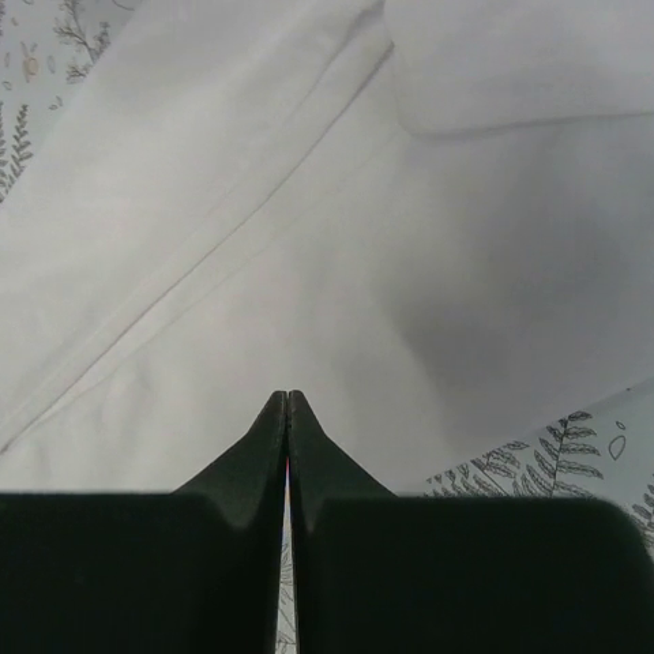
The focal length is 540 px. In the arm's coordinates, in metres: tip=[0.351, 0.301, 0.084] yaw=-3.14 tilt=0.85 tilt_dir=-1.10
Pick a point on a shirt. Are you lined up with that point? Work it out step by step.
Shirt: at (265, 245)
Going straight down, the gripper lands at: (366, 361)
Error right in the picture ≈ -0.044 m
Error up in the picture ≈ 0.044 m
Picture right, in the arm's axes = (cos(yaw), sin(yaw)) = (cos(-3.14), sin(-3.14)) = (-1.000, -0.002)
Picture up, in the arm's axes = (-sin(yaw), cos(yaw)) = (0.002, -1.000)
Move = error right * picture right + error up * picture up = -0.044 * (-1.000, -0.002) + 0.044 * (0.002, -1.000) = (0.044, -0.044) m
New position = tip + move = (0.351, 0.301) + (0.044, -0.044) = (0.395, 0.257) m
Distance to move = sqrt(0.044^2 + (-0.044)^2) = 0.062 m
Lined up (within 0.02 m)? 0.062 >= 0.02, so no
